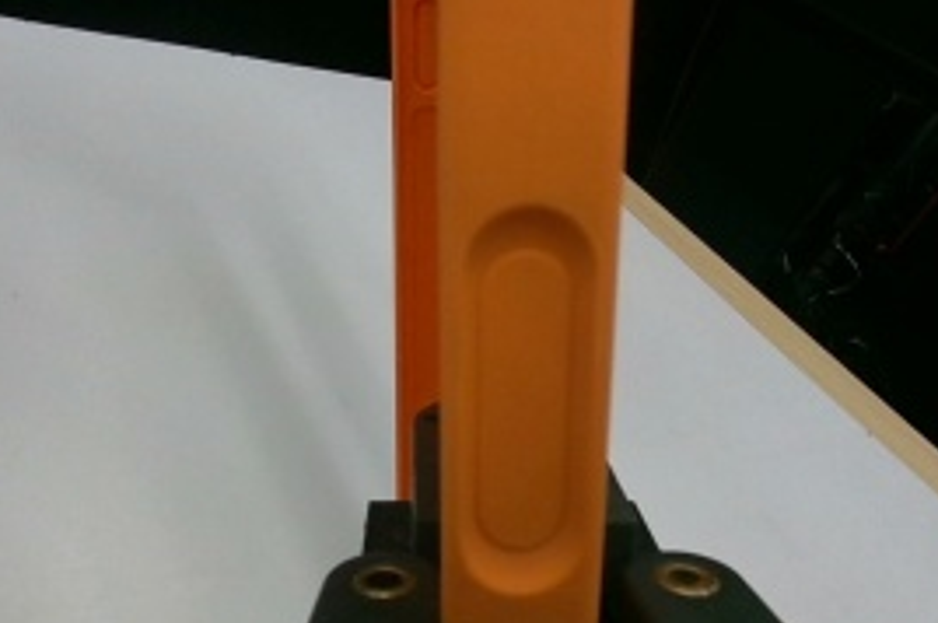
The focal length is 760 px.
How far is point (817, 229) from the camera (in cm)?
176.7
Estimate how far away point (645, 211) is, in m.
0.618
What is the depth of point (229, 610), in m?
0.217
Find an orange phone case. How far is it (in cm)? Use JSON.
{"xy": [530, 110], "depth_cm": 5.2}
